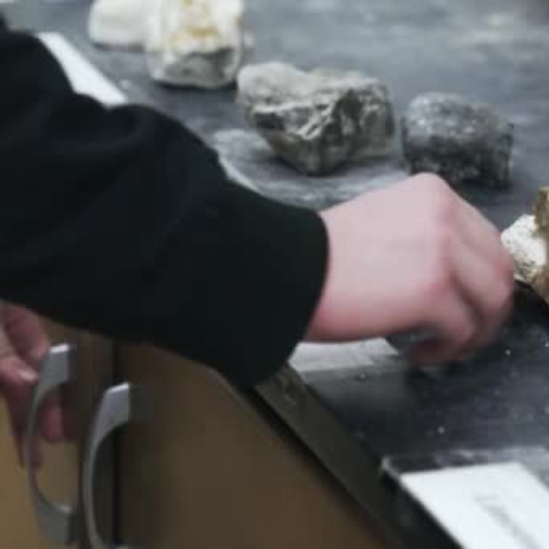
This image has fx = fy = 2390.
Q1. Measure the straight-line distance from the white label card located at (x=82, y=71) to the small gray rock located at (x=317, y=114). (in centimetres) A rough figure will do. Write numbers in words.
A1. twenty-seven centimetres

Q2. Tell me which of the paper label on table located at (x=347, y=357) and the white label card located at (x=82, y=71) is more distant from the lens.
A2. the white label card

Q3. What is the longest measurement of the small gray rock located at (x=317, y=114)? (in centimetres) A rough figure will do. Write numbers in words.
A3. ten centimetres

